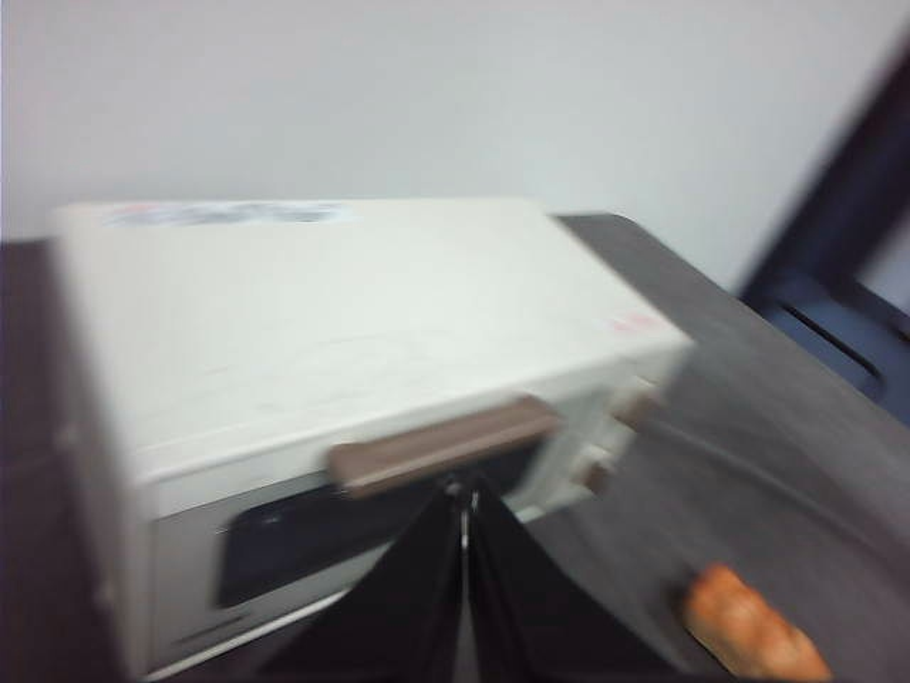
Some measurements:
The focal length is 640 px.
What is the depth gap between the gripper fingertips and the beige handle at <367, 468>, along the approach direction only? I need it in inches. about 6.2 inches
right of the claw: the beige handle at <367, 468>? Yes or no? no
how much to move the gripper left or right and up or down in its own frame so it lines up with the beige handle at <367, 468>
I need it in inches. left by 1.8 inches, down by 3.5 inches
